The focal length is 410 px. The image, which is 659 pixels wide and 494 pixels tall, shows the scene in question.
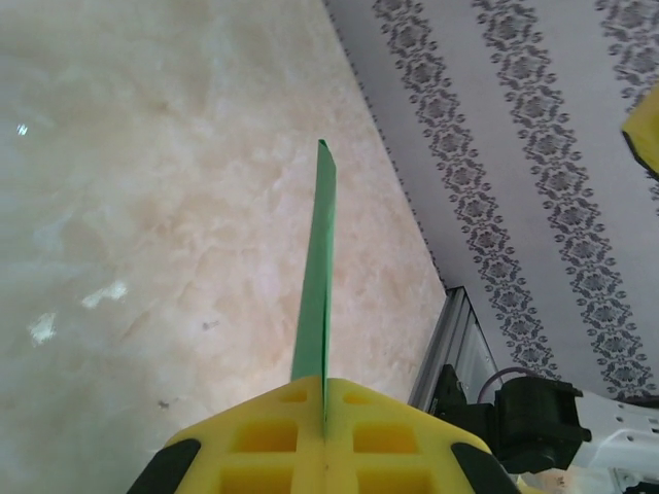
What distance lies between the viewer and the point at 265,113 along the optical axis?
37.7 centimetres

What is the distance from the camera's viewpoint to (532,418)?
386 mm

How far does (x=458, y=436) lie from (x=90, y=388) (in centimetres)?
18.8

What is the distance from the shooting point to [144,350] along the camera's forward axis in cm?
22.0

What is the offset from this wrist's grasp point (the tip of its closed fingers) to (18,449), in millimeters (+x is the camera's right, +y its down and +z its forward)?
(-126, 47, 71)

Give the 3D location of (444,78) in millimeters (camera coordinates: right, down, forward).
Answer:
(190, -270, 632)

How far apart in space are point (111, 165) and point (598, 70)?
623mm

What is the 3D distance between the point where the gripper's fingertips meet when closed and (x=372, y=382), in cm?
32.7

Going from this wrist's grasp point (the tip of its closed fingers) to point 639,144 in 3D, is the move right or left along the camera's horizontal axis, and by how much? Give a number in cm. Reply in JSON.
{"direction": "right", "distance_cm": 16.8}

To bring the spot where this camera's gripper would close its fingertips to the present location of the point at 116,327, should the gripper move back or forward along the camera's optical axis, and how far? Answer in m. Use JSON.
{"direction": "forward", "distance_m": 0.118}

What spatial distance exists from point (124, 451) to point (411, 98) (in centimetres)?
63.0

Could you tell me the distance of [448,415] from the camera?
0.471 metres

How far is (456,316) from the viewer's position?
2.227 ft

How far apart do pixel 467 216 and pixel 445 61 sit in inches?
9.99

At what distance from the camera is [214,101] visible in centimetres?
32.3

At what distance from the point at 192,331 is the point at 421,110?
55.6 centimetres

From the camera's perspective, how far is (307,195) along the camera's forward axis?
39.9 cm

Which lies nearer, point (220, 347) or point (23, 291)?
point (23, 291)

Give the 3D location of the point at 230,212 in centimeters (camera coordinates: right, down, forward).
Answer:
(-6.9, -2.8, 30.4)

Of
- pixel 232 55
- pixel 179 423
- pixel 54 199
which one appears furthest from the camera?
pixel 232 55

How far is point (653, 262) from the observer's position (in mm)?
606

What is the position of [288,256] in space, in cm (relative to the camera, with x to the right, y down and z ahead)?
(-2.9, 0.5, 34.8)

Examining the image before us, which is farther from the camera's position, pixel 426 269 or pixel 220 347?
pixel 426 269

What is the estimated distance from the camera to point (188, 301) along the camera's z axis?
253 mm

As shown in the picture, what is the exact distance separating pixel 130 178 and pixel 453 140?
1.804 feet

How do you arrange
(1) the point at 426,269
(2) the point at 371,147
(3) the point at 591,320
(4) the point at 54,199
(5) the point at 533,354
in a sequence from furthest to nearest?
(5) the point at 533,354 > (3) the point at 591,320 > (1) the point at 426,269 > (2) the point at 371,147 > (4) the point at 54,199

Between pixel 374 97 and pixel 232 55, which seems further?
pixel 374 97
